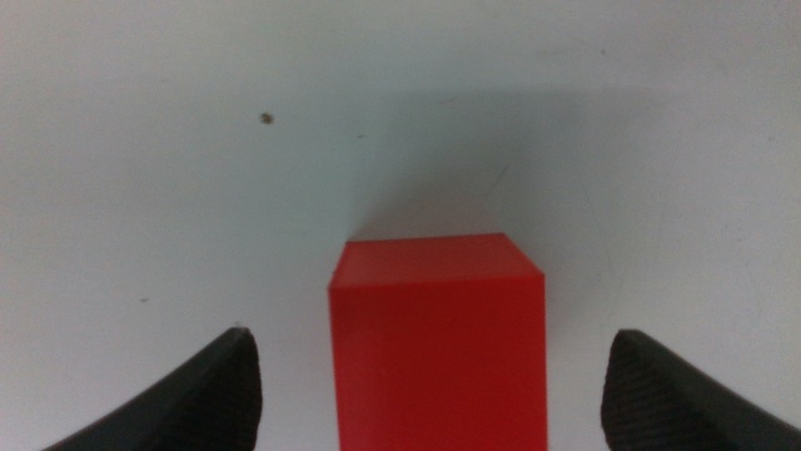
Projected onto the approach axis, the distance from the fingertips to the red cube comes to 0.7 cm.
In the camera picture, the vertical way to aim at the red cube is up.
